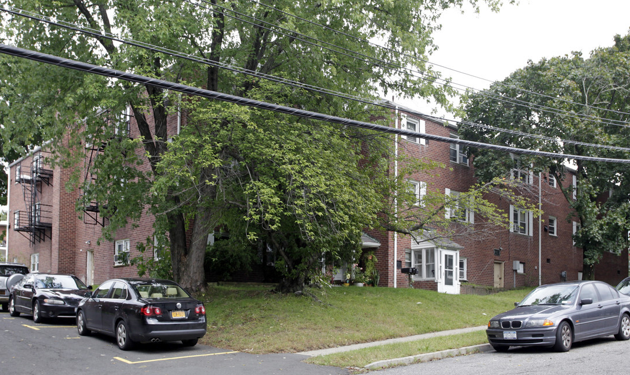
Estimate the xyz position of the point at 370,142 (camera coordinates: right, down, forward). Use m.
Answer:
(1.81, -1.48, 18.47)

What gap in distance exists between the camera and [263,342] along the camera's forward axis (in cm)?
1302

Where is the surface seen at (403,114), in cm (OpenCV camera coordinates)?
(364, -300, 2312)

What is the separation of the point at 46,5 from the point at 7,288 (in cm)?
1005

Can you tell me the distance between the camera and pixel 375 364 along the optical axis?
10448 millimetres

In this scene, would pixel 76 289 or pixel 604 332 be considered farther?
pixel 76 289

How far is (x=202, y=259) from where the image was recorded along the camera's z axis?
18.1 metres

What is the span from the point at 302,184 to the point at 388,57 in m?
5.80

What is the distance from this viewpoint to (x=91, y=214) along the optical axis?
3011 cm

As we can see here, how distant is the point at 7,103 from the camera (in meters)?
16.7

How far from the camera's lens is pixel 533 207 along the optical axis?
18850mm

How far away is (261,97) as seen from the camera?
14741mm

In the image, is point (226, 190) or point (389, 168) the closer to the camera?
point (226, 190)

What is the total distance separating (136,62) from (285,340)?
8.03 meters

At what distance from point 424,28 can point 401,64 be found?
1.36m

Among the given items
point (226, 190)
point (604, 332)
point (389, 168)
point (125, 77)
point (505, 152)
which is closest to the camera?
point (125, 77)

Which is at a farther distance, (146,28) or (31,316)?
(31,316)

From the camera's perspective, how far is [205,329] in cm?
1257

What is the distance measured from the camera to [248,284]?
24411mm

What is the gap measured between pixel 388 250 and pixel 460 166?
695 centimetres

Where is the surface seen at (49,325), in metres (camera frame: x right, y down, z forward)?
(-7.74, 4.02, 16.50)

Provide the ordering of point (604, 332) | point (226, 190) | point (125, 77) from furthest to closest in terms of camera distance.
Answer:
point (226, 190) > point (604, 332) > point (125, 77)

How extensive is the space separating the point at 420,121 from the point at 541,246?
39.4ft
